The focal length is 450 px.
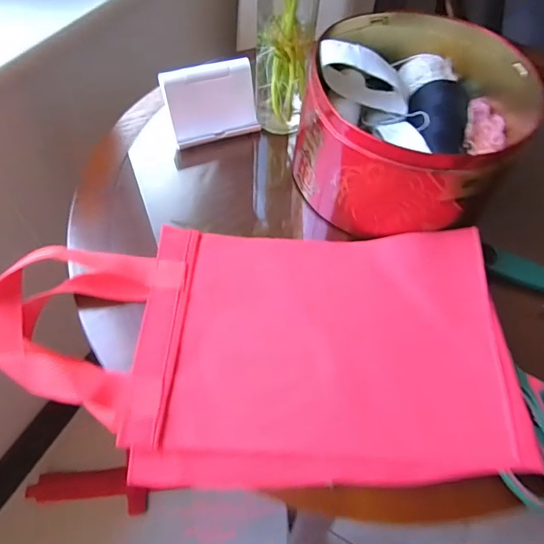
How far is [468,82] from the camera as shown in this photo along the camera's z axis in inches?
19.23

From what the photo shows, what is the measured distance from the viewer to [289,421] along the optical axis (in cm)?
33.8

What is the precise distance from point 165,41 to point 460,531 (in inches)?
37.36

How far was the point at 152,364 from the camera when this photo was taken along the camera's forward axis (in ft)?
1.136

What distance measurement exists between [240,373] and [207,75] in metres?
0.312

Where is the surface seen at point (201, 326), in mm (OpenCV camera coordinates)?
(-59, 45, 369)

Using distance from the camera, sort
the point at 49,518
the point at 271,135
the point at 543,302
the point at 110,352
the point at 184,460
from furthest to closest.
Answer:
the point at 49,518 → the point at 271,135 → the point at 543,302 → the point at 110,352 → the point at 184,460

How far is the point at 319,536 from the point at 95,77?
2.793ft

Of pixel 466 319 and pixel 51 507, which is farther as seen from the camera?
pixel 51 507

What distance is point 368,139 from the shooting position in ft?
1.148

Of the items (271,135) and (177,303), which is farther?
(271,135)

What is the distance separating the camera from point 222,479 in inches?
12.57

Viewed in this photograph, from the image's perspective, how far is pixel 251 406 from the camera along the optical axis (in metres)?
0.341

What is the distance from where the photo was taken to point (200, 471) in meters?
0.319

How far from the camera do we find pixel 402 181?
36.0cm

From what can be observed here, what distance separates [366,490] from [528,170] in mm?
472

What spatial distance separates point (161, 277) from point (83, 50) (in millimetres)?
334

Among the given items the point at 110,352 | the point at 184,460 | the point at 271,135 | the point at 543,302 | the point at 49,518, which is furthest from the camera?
the point at 49,518

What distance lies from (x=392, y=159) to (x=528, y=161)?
332 mm

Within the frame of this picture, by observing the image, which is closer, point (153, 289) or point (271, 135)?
point (153, 289)

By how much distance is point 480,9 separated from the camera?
78.6 cm

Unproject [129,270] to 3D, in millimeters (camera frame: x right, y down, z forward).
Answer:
(-123, -1, 386)

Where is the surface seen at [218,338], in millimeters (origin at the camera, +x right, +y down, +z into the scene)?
(-44, 54, 365)
